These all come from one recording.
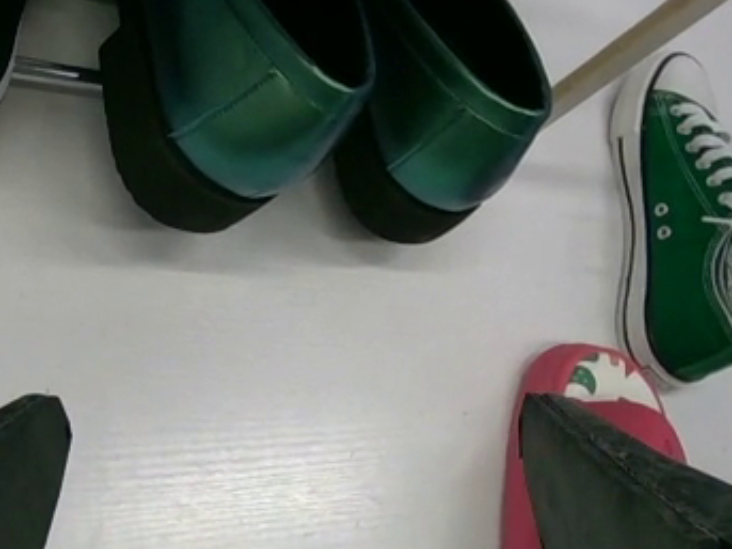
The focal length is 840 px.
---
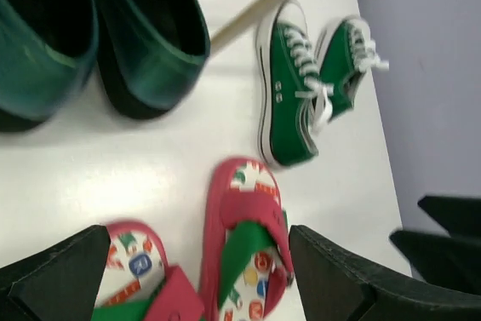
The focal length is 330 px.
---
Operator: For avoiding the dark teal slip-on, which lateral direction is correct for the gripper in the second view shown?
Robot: right
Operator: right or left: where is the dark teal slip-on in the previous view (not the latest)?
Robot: left
